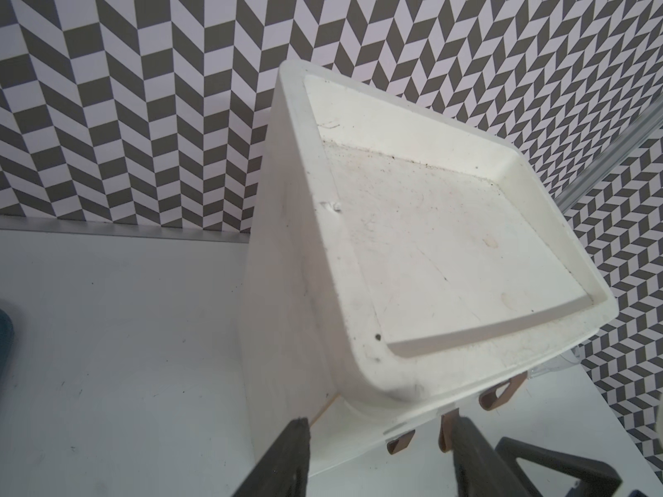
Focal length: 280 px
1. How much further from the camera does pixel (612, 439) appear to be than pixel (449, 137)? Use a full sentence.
The difference in camera distance, pixel (612, 439) minus pixel (449, 137), is 19.2 cm.
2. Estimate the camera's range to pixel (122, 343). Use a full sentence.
The estimated depth of pixel (122, 343) from the camera is 31.0 cm.
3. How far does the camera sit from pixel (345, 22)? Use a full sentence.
Measured from the camera, pixel (345, 22) is 30.4 cm away.
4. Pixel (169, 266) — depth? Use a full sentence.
The camera sees pixel (169, 266) at a depth of 38.3 cm.
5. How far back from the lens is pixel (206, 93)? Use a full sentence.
Judging by eye, pixel (206, 93) is 32.8 cm from the camera.
